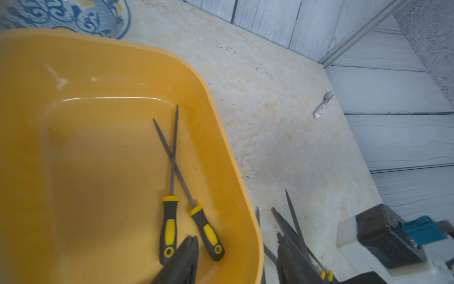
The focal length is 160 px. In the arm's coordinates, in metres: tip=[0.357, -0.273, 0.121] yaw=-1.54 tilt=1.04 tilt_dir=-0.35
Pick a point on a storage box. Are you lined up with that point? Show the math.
Storage box: at (98, 160)
Going straight down, the gripper lands at: (180, 234)
Offset right in the image ≈ -0.090 m
Offset up in the image ≈ 0.062 m
Image right, in the arm's axes = (cos(yaw), sin(yaw)) = (cos(-1.54), sin(-1.54)) = (0.031, -1.000)
Image up, in the arm's axes = (-sin(yaw), cos(yaw)) = (1.000, 0.031)
Move = offset right · image right + offset up · image up = -0.090 · (0.031, -1.000) + 0.062 · (1.000, 0.031) = (0.059, 0.092) m
Goal = tip + move = (0.357, -0.273) + (0.059, 0.092) = (0.416, -0.181) m
Distance to move = √(0.059² + 0.092²) = 0.109 m
Lined up (within 0.02 m)? 0.109 ≥ 0.02, so no
